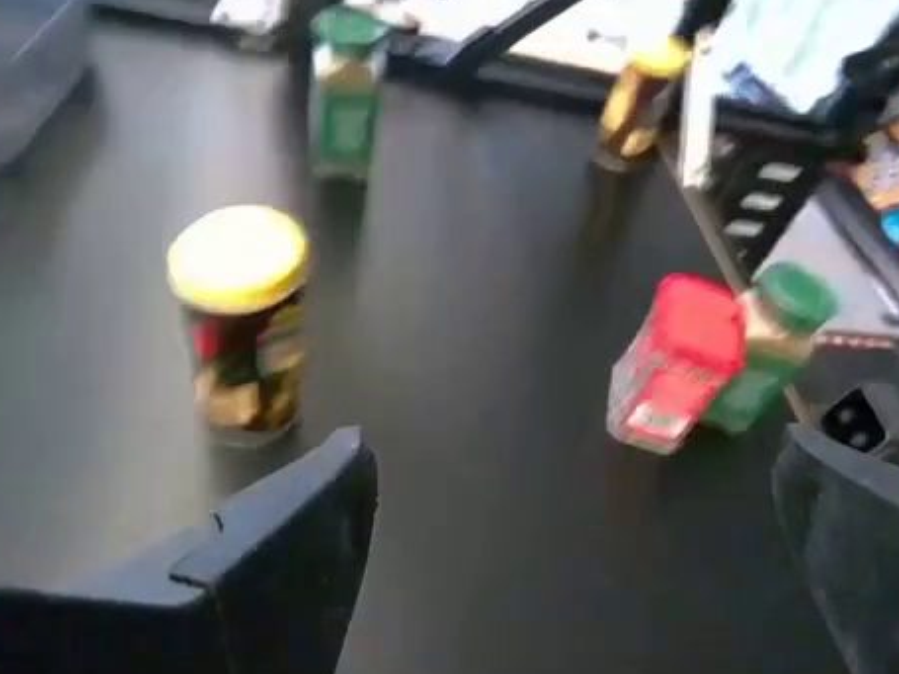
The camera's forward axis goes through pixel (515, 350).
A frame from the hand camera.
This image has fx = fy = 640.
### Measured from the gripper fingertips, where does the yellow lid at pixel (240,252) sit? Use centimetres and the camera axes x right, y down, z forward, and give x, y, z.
-11.7, -5.8, 13.8

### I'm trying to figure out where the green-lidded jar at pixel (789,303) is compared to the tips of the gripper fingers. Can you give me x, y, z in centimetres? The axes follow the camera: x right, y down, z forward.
13.5, -4.6, 22.9

